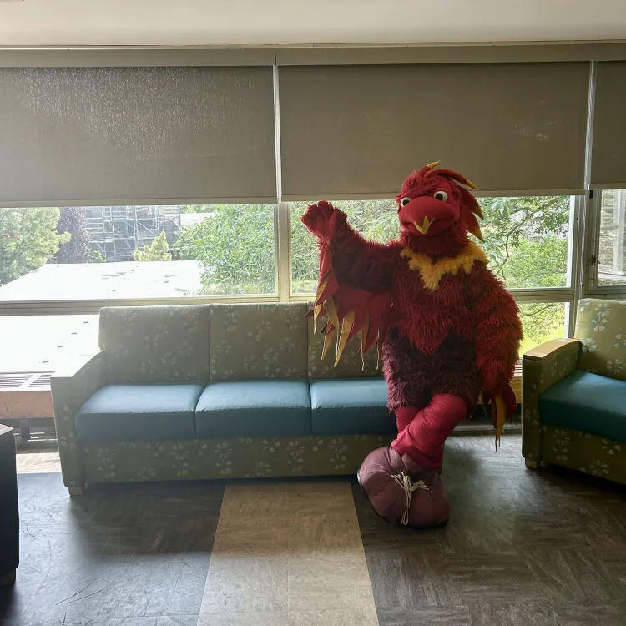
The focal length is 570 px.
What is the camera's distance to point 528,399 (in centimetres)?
292

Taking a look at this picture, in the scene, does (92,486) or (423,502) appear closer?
(423,502)

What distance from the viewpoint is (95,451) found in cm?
279

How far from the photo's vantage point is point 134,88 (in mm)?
3264

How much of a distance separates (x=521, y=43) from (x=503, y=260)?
1.26 metres

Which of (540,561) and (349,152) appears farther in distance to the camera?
(349,152)

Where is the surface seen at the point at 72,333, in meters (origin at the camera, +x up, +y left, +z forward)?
(-0.13, 1.54, 3.64)

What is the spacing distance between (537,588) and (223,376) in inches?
73.2

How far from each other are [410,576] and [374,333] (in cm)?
101

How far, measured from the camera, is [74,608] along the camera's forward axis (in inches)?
79.3

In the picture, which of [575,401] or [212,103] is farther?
[212,103]

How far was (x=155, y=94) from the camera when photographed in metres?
3.27

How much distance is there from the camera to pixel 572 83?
11.0 feet

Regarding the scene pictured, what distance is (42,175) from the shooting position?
331 cm

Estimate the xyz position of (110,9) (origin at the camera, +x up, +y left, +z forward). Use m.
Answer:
(1.41, 0.94, 2.64)

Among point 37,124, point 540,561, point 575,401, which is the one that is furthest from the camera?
point 37,124

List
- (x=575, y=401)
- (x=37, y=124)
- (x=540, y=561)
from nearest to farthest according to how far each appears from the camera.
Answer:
1. (x=540, y=561)
2. (x=575, y=401)
3. (x=37, y=124)

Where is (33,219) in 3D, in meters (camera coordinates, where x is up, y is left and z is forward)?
(0.57, 1.71, 3.47)

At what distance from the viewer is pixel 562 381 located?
118 inches

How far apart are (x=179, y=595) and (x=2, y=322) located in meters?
2.35

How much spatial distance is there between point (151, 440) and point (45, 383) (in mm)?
1189

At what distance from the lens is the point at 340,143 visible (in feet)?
10.9

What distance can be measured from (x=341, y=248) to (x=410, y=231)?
0.33m
